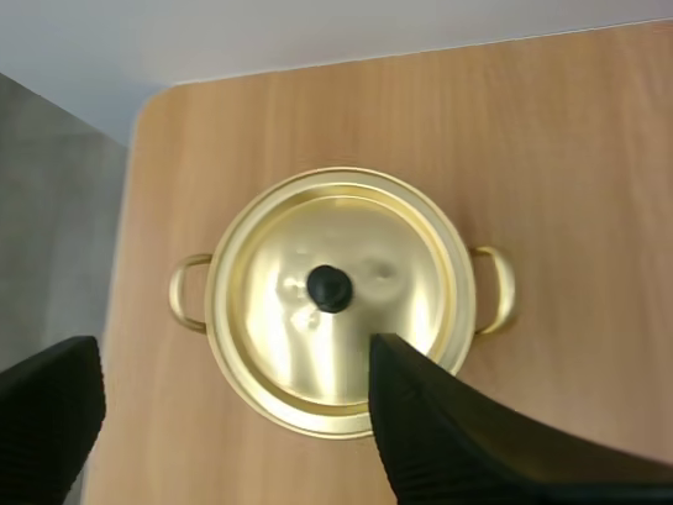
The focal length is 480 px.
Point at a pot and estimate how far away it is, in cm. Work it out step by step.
Pixel: (329, 296)
Edge pixels: (234, 388), (442, 212)
Apparent size = √((442 − 234)² + (388 − 212)²) = 272 px
True size ≈ 17.2 cm
Depth = focal length × true size / apparent size = 480 × 17.2 / 272 = 30.4 cm
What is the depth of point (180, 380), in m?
0.404
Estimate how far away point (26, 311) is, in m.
1.447
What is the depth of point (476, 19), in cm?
36.3
